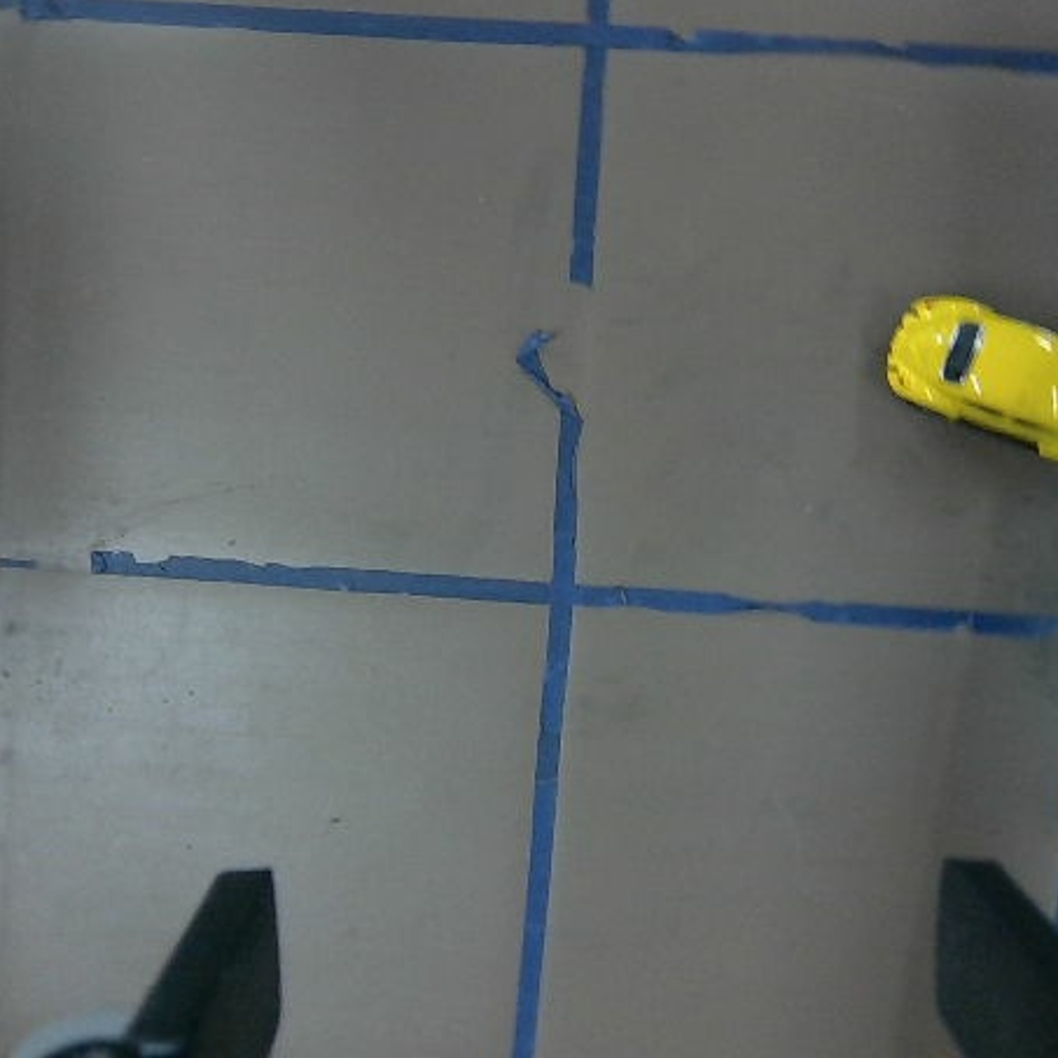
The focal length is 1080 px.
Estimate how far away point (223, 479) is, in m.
0.48
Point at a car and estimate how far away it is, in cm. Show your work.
Pixel: (979, 367)
Opposite edges: (997, 431), (1035, 325)
Size in the image = √((1035 − 997)² + (431 − 325)²) = 113 px
Real size ≈ 4.5 cm
Depth = focal length × real size / size in the image = 1080 × 4.5 / 113 = 43.0 cm
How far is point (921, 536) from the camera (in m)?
0.48
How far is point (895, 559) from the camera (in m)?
0.48
